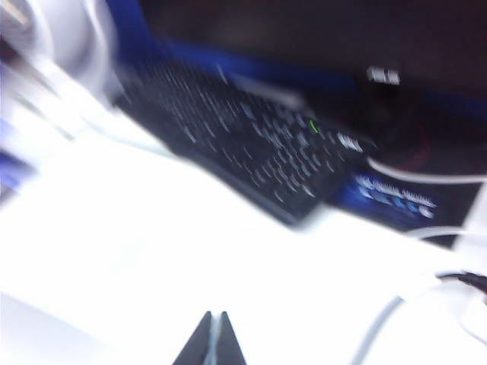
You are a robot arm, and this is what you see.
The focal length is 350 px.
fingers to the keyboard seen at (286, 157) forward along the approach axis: 326 millimetres
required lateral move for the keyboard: Right
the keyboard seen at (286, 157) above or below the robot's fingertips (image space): Above
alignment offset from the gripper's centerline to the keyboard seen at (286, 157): Right by 51 millimetres, then down by 121 millimetres
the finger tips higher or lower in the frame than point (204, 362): Higher
